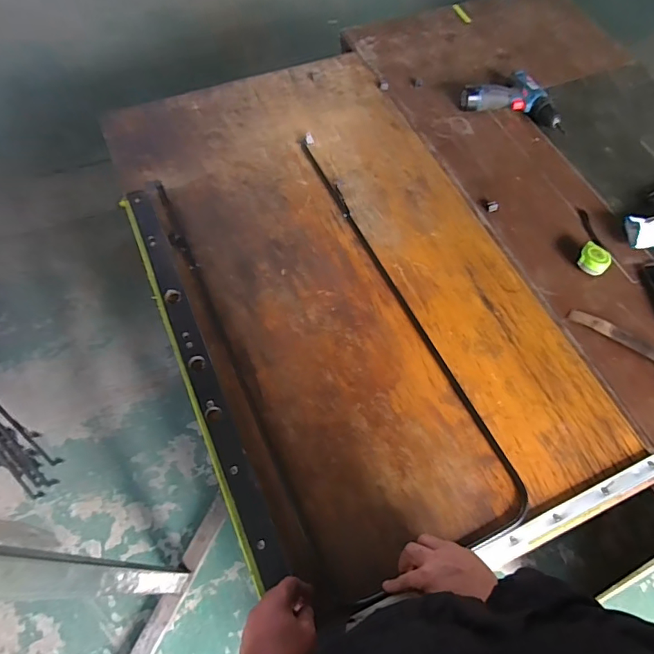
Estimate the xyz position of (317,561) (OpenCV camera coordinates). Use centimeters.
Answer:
(-1.3, 33.8, 64.2)

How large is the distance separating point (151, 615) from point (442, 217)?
49.92 inches

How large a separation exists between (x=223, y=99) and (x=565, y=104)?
0.831 m

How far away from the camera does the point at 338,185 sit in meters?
1.019

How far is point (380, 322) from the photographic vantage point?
0.847m

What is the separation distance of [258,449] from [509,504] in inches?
15.70

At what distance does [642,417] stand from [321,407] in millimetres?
539

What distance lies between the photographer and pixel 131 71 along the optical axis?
7.205 ft

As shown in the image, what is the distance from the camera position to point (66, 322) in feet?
5.724

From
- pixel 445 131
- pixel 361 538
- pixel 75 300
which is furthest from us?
pixel 75 300

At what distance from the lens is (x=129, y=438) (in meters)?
1.537

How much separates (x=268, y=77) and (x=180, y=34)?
133.5cm

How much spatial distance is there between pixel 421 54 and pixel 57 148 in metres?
1.648

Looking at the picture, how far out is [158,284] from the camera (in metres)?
0.898

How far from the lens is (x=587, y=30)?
1287 millimetres

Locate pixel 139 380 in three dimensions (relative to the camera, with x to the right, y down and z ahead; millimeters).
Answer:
(-605, 184, 1574)

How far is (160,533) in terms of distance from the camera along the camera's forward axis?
1386 mm

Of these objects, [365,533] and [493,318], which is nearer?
[365,533]

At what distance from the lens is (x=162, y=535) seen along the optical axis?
138.2cm

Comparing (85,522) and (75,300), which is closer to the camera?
(85,522)

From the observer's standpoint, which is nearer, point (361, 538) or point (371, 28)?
point (361, 538)

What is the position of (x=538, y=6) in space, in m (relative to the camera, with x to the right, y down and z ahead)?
(0.588, -0.873, 1.323)

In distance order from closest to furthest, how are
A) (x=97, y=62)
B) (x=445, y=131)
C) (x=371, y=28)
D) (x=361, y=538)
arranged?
1. (x=361, y=538)
2. (x=445, y=131)
3. (x=371, y=28)
4. (x=97, y=62)
